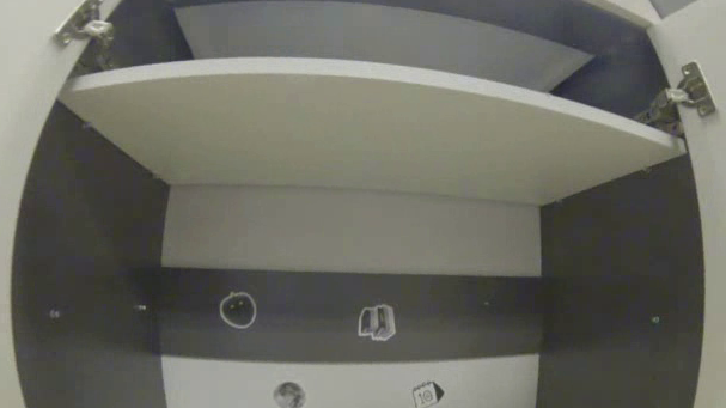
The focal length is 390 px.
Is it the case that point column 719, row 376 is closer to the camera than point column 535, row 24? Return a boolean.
True
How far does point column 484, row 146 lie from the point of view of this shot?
32.2 cm.
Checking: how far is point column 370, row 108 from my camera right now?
27.0 cm.
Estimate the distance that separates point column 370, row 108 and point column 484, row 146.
11.6 cm.
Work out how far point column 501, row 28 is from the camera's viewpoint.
35.6 cm.
